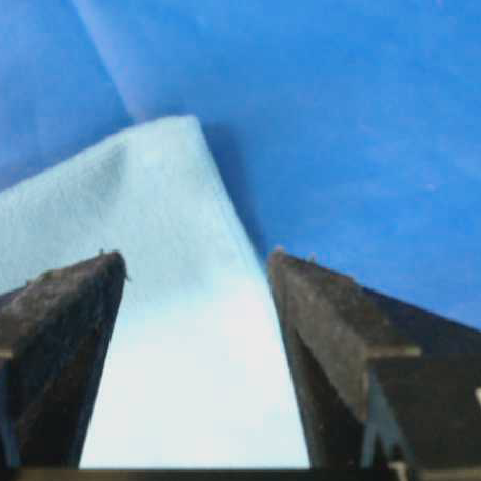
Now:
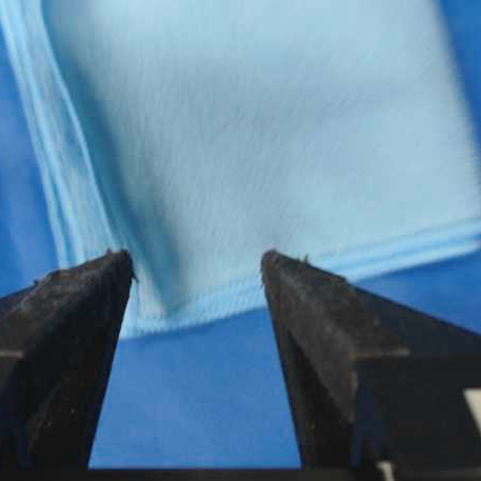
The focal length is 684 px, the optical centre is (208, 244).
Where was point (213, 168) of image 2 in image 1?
out of view
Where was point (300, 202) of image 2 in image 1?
out of view
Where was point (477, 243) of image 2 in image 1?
out of view
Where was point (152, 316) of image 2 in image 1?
out of view
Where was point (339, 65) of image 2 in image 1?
out of view
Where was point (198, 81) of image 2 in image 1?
out of view
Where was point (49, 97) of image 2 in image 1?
out of view
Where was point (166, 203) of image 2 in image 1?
out of view
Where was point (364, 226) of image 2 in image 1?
out of view
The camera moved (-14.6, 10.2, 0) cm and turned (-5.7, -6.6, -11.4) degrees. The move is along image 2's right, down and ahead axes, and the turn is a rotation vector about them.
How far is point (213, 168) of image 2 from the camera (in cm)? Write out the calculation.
Match in image 1: out of view, so can't triangulate
Depth by eye ≈ 24.2 cm
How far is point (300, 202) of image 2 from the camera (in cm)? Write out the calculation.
Match in image 1: out of view, so can't triangulate
Depth by eye ≈ 24.0 cm
